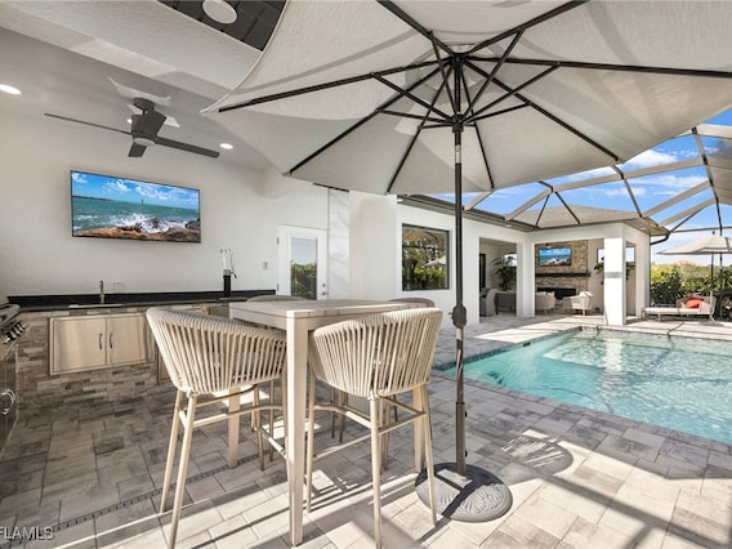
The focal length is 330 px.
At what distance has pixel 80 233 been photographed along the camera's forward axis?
3.93 metres

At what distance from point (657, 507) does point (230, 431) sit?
7.80 ft

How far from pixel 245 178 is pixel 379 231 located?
281 cm

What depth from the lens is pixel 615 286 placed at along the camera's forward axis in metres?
8.16

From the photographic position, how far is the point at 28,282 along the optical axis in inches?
146

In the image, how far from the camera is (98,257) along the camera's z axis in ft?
13.4

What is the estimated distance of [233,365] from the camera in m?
1.63

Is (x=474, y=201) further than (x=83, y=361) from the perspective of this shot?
Yes

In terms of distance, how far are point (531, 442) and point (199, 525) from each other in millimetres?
2087

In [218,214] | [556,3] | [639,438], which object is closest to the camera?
[556,3]

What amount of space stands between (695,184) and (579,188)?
7.16 ft

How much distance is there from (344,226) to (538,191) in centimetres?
429

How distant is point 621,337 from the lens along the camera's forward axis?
6931 millimetres

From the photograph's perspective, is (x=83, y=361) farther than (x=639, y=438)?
Yes

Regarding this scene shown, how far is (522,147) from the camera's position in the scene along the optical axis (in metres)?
2.36

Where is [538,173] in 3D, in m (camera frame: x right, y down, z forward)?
(1.38, -0.81, 2.60)

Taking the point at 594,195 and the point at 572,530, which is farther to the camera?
the point at 594,195

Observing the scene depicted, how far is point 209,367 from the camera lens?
1582mm

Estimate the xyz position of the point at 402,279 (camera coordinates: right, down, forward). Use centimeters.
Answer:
(82, 10, 720)

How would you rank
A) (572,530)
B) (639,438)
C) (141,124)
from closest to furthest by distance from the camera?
(572,530), (639,438), (141,124)

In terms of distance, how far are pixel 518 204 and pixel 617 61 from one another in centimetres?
694

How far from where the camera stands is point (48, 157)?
12.5 feet

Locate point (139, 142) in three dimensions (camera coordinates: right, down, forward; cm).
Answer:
(-221, -130, 335)
